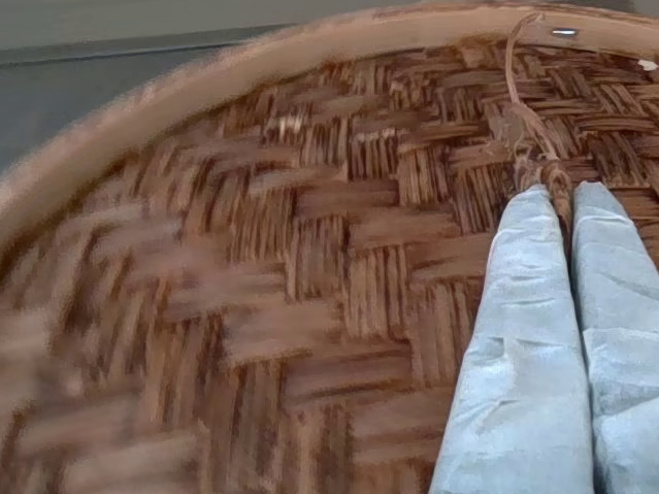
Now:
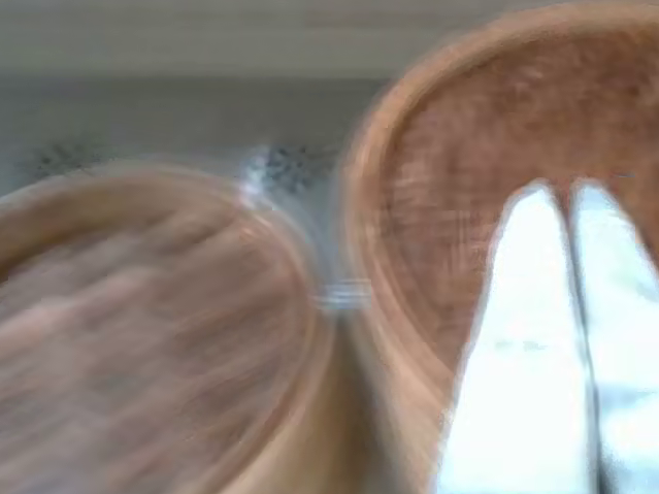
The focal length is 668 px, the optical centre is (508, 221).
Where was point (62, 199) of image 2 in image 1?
out of view
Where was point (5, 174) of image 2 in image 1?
out of view
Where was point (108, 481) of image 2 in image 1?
out of view
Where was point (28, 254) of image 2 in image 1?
out of view
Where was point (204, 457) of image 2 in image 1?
out of view
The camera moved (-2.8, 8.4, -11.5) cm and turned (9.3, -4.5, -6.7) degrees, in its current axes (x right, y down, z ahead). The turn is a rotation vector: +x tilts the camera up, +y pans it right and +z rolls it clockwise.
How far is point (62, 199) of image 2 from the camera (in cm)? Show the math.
Same point in image 1: out of view, so can't triangulate
Depth ≈ 42.1 cm
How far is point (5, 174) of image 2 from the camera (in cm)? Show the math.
Same point in image 1: out of view, so can't triangulate
Depth ≈ 67.2 cm
